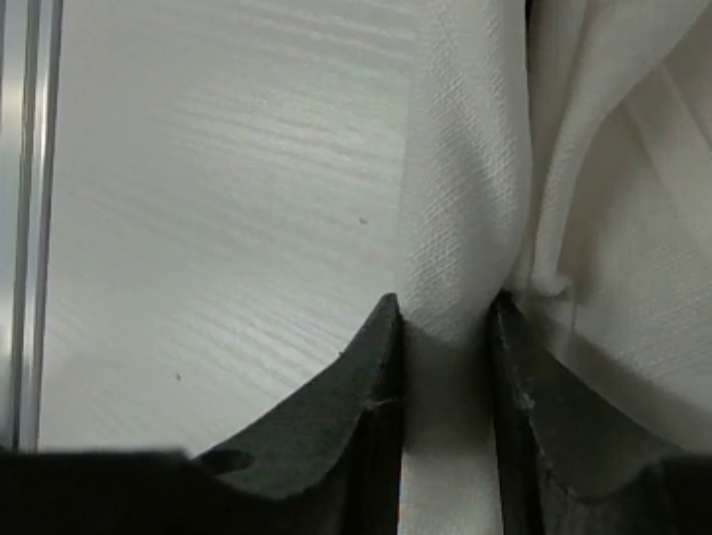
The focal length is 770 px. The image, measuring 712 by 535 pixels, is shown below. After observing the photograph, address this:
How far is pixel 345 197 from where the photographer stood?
0.186 meters

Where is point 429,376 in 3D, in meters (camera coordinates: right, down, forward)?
(0.013, 0.019, 0.138)

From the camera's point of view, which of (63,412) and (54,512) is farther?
(63,412)

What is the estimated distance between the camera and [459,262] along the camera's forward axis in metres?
0.129

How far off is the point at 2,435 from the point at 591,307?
0.290 m

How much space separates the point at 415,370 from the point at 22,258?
234 millimetres

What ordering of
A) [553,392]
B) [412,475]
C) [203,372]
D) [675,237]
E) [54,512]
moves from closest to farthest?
[54,512] → [553,392] → [675,237] → [412,475] → [203,372]

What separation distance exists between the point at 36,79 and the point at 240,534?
29.0 cm

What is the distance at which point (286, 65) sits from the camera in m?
0.197

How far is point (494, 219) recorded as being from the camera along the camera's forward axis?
12.6cm

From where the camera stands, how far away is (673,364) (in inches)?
5.08

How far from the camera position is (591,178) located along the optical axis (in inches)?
5.37

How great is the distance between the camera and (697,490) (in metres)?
0.034

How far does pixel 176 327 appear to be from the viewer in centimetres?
24.7

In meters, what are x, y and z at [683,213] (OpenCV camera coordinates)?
(0.056, -0.009, 0.125)

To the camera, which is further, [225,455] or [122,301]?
[122,301]

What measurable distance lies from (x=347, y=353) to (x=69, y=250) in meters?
0.200
